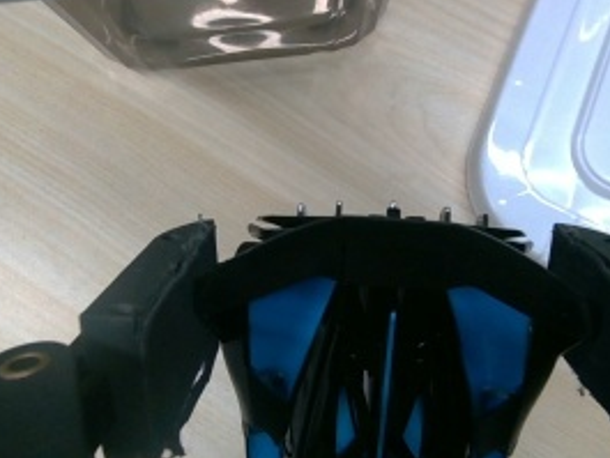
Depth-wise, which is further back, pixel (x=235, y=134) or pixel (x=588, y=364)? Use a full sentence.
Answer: In terms of distance to the camera, between pixel (x=235, y=134) and pixel (x=588, y=364) the larger belongs to pixel (x=235, y=134).
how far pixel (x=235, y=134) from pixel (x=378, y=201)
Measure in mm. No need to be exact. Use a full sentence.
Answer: The Euclidean distance from pixel (x=235, y=134) to pixel (x=378, y=201) measures 66 mm.
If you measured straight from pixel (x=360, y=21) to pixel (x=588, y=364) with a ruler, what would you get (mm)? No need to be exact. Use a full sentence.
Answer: The distance of pixel (x=360, y=21) from pixel (x=588, y=364) is about 179 mm.
